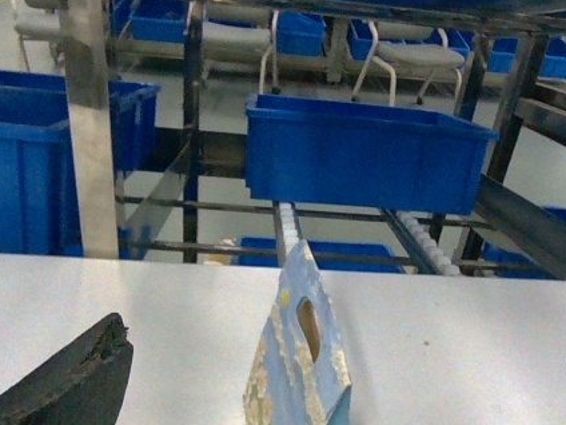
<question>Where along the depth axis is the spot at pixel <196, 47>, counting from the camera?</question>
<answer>117.9 centimeters</answer>
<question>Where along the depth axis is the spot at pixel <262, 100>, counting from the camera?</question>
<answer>116.0 centimeters</answer>
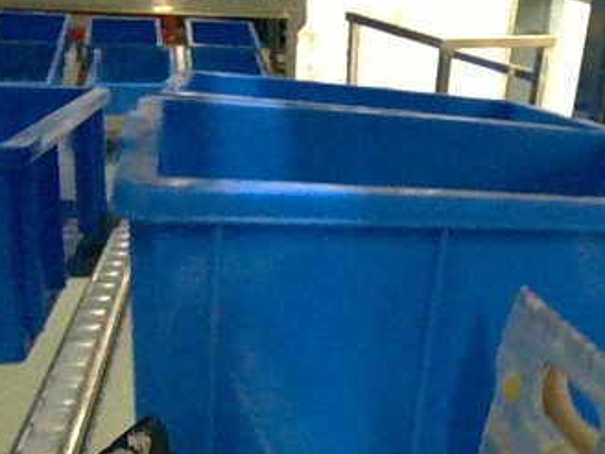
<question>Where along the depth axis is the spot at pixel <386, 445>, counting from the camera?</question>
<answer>36.3 centimeters</answer>
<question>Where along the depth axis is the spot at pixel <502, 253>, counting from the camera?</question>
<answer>33.8 centimeters</answer>
